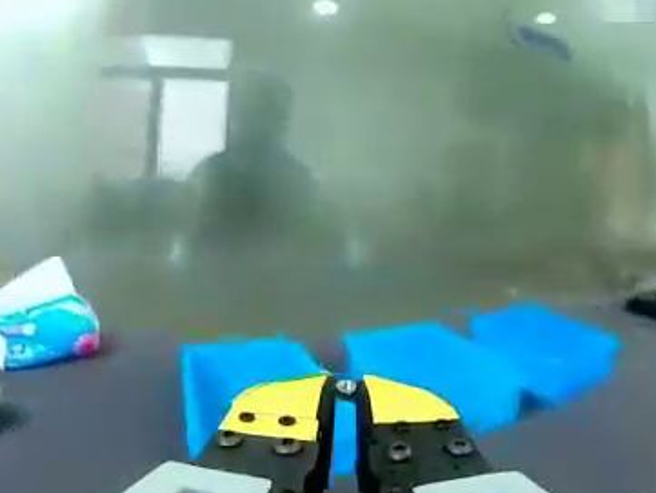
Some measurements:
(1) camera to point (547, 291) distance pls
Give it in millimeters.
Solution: 693 mm or so.
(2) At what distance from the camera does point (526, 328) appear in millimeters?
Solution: It's 453 mm away.
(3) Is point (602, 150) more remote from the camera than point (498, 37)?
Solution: Yes.
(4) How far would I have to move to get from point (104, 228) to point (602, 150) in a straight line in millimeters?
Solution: 963 mm or so.
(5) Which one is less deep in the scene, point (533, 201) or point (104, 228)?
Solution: Point (104, 228) is in front.
